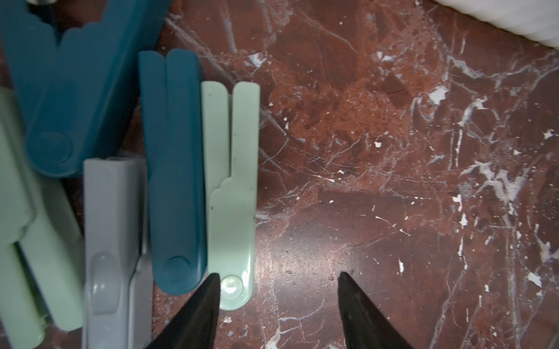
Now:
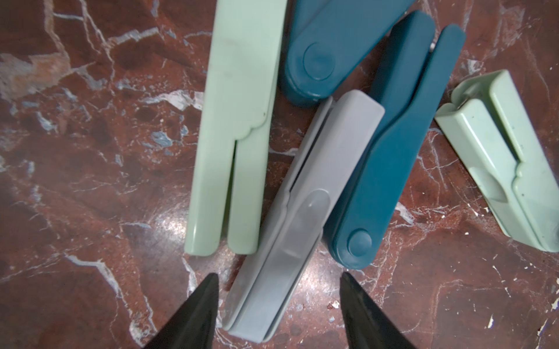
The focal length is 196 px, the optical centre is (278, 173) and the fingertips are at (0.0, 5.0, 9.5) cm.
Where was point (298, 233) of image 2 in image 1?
[104, 292]
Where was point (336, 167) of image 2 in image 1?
[102, 227]
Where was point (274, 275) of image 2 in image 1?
[101, 337]
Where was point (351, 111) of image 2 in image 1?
[87, 180]
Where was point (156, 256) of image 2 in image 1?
out of view
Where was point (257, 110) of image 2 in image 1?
[18, 213]
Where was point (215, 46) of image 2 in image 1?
out of view
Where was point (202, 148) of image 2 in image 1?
out of view
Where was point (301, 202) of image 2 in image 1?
[89, 269]
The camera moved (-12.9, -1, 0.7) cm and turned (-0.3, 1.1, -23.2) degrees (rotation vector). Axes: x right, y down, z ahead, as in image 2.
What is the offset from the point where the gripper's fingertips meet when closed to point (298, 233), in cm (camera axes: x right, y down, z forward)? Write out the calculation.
In image 1: (104, 292)
Lens distortion: small
With the camera's turn undone = (104, 292) rotated by (0.3, -1.1, 23.2) degrees = (64, 213)
Parallax in x = 64 - 298 = -234 px
Pixels from centre = 64 - 278 = -214 px
Depth = (focal length * move right - pixels from centre * move ahead) / parallax = (196 * (-12.9) - (-214) * 0.7) / (-234) = (-2528.4 - (-149.8)) / (-234) = -2378.6 / (-234) = 10.2 cm
Right of the camera ~ 1.0 cm
Down from the camera ~ 2.9 cm
Offset = (right, down, depth) - fingertips = (1.0, 2.9, 10.2) - (0.0, 5.0, 9.5) = (1.0, -2.1, 0.7) cm
Is that point where the fingertips would close? no
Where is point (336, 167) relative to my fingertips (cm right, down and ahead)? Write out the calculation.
In image 1: (102, 227)
Lens distortion: small
With the camera's turn undone = (102, 227) rotated by (0.3, -1.1, 23.2) degrees = (88, 151)
Parallax in x = 88 - 336 = -248 px
Pixels from centre = 88 - 278 = -190 px
Depth = (focal length * move right - pixels from centre * move ahead) / parallax = (196 * (-12.9) - (-190) * 0.7) / (-248) = (-2528.4 - (-133)) / (-248) = -2395.4 / (-248) = 9.7 cm
Right of the camera = (x - centre x) * depth / focal length = (336 - 278) * 9.7 / 196 = 2.9 cm
Down from the camera = (y - centre y) * depth / focal length = (167 - 173) * 9.7 / 196 = -0.3 cm
Offset = (right, down, depth) - fingertips = (2.9, -0.3, 9.7) - (0.0, 5.0, 9.5) = (2.9, -5.3, 0.2) cm
Is that point where the fingertips would close? no
